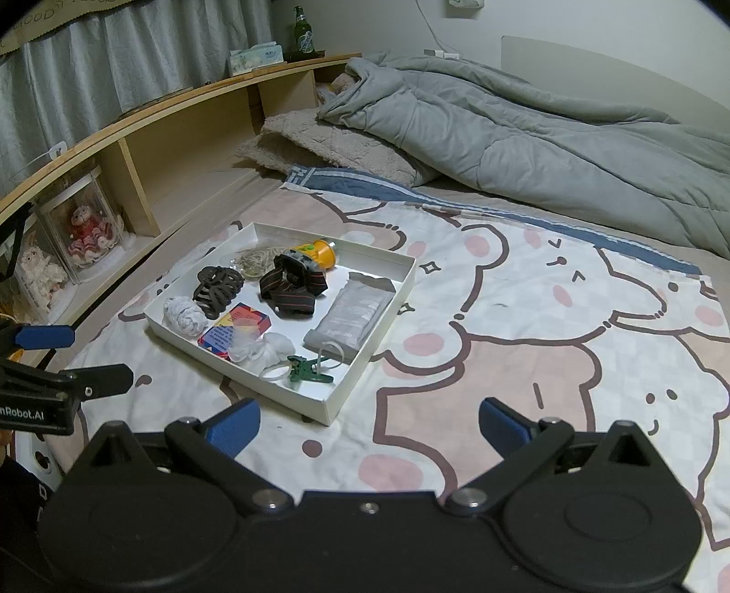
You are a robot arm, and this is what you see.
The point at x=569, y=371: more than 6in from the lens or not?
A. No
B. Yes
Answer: B.
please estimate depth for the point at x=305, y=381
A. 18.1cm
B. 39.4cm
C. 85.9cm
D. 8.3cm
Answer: B.
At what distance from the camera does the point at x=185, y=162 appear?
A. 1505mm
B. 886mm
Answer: B.
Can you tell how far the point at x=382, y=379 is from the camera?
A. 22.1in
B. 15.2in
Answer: B.
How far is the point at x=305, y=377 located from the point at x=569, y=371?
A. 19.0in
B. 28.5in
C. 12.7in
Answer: C.
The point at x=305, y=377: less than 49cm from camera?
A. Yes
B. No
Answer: A.
